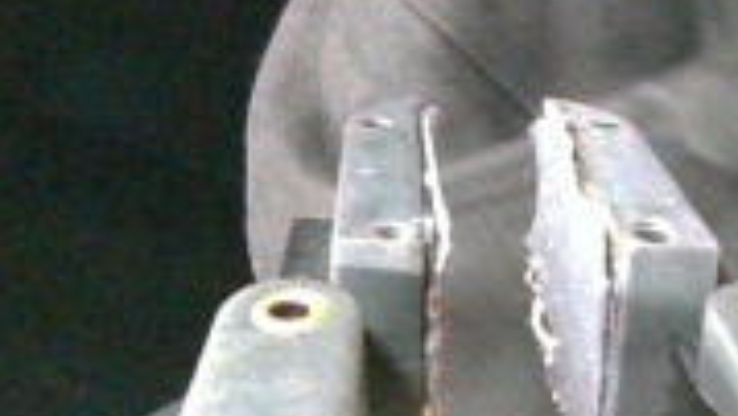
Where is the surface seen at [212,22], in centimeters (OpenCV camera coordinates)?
(-19.7, -23.6, 112.6)

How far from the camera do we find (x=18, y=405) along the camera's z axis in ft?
4.02

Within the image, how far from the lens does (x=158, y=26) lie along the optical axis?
3.640ft

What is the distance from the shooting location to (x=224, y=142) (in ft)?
3.88

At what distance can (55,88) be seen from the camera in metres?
1.10

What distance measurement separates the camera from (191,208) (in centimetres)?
119.8

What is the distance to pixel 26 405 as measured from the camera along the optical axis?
1228 millimetres

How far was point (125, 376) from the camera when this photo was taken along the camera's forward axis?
1.25 metres

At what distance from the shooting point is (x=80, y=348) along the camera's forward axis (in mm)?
1222

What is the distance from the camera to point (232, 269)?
124.6 centimetres

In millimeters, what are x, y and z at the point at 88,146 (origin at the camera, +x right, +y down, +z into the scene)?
(-349, -80, 1133)
